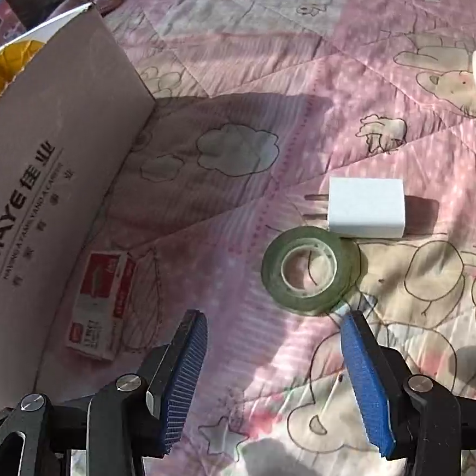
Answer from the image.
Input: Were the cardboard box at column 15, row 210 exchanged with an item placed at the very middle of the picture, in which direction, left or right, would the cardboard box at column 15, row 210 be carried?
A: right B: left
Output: A: right
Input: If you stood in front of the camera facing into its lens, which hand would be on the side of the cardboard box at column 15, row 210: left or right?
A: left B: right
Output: B: right
